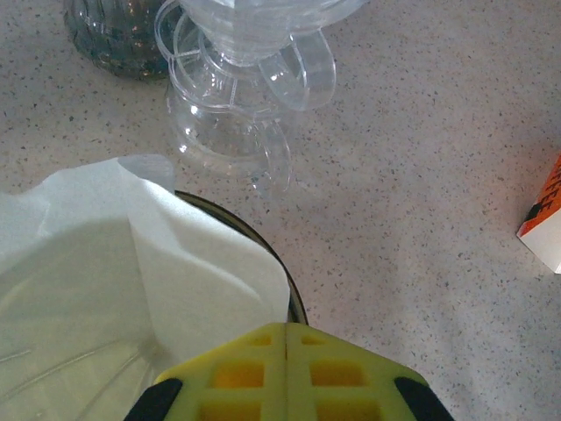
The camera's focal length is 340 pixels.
[INFO] the surface at column 237, row 209 observed depth (cm): 28
[INFO] point-to-point distance the surface at column 255, row 87–the surface at column 483, row 108 (cm): 28
[INFO] spatial distance the surface at column 414, row 199 to the surface at column 183, row 161 (cm): 21
[INFO] distance from camera to the surface at column 211, row 144 (cm): 29
[INFO] camera range to the surface at column 414, row 199 (cm): 32
[INFO] sensor-to-surface at column 255, row 87 distance (cm): 19
[INFO] estimated 3D distance, the surface at column 470, row 387 to the surface at column 211, row 144 (cm): 30
[INFO] the surface at column 183, row 161 camera range (cm): 28
